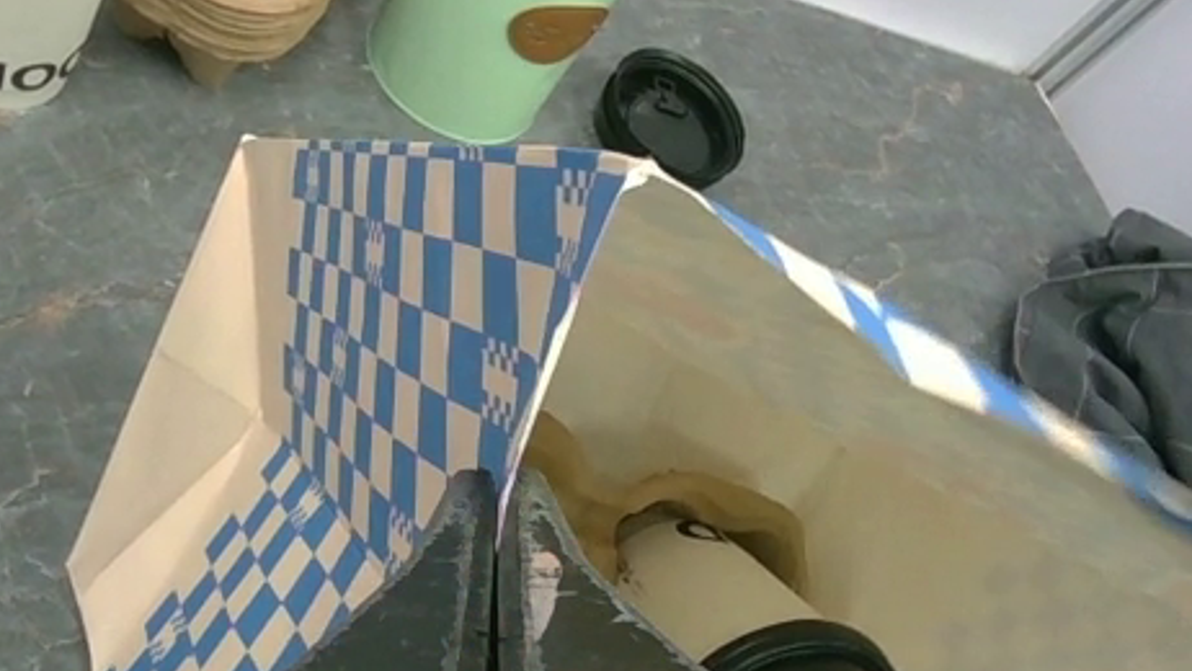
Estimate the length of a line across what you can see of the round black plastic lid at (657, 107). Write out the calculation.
Real span ≈ 9.2 cm
Endpoints: (607, 86), (742, 145)
Apparent span = sqrt((742 - 607)^2 + (145 - 86)^2) = 147 px
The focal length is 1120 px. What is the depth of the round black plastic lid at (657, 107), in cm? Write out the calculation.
Distance from the camera = focal length * real span / apparent span = 1120 * 9.2 / 147 = 70.1 cm
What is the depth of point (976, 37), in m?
1.000
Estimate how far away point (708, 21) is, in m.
0.800
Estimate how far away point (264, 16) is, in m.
0.492
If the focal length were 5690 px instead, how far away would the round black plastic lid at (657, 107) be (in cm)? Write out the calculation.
Distance from the camera = focal length * real span / apparent span = 5690 * 9.2 / 147 = 356.1 cm
